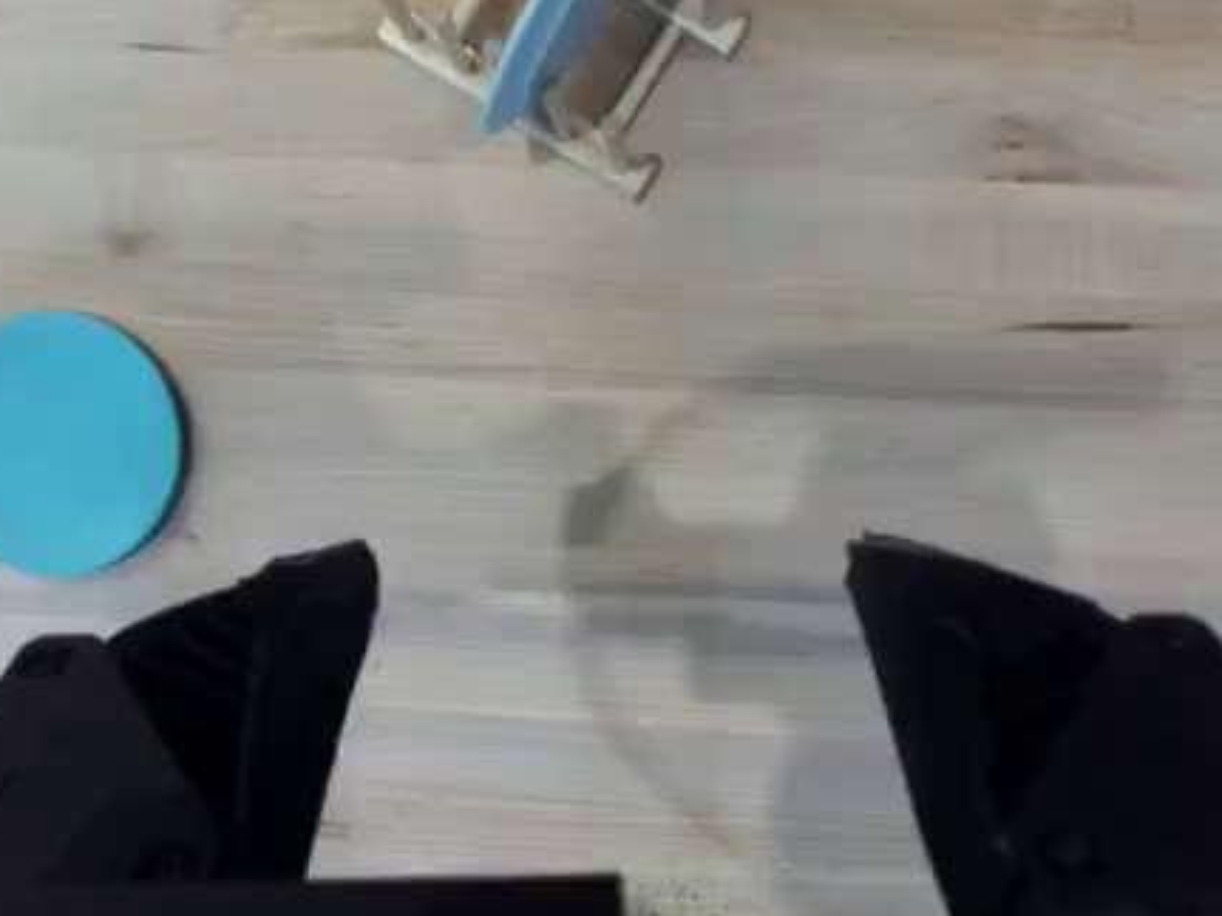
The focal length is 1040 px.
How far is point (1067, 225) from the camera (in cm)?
42.4
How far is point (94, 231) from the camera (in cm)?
45.1
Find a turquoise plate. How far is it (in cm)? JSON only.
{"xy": [58, 443], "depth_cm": 45.2}
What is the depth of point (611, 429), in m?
0.441
